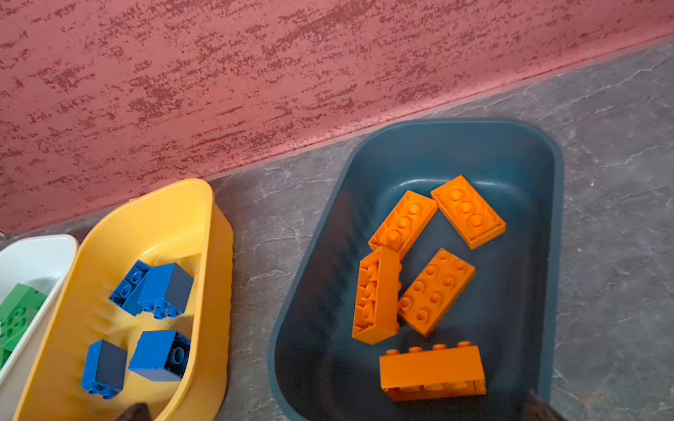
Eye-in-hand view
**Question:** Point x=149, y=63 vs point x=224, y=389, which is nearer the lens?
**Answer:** Point x=224, y=389.

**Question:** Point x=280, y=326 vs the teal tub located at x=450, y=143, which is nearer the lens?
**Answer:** Point x=280, y=326.

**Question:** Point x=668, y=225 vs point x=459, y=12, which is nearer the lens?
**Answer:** Point x=668, y=225.

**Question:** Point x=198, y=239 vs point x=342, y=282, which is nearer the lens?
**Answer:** Point x=342, y=282.

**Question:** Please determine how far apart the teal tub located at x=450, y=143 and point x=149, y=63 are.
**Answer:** Around 33.7 cm.

